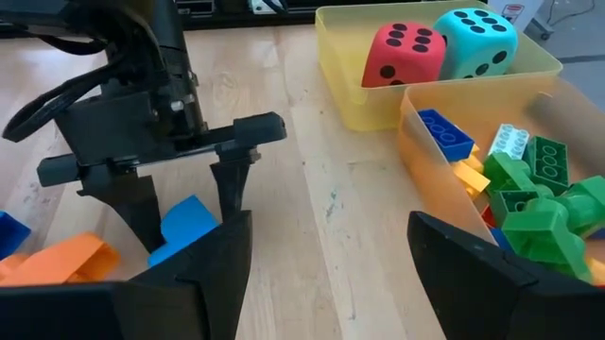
Question: Scanning this image left to right, as in English, would you reach the cyan die at pixel [479, 33] before or after the centre?
Answer: After

Question: With x increasing rightward, is the step dx from the red die at pixel [406, 56] to the image centre positive?
Answer: No

Question: Is the green brick at pixel [544, 156]'s pixel column index in the image lower than the red die at pixel [406, 56]'s?
Answer: No

Question: Of two statements, 'the green brick at pixel [544, 156] is left of the centre' and 'the green brick at pixel [544, 156] is right of the centre', which is true, the second or the first?
Answer: The second

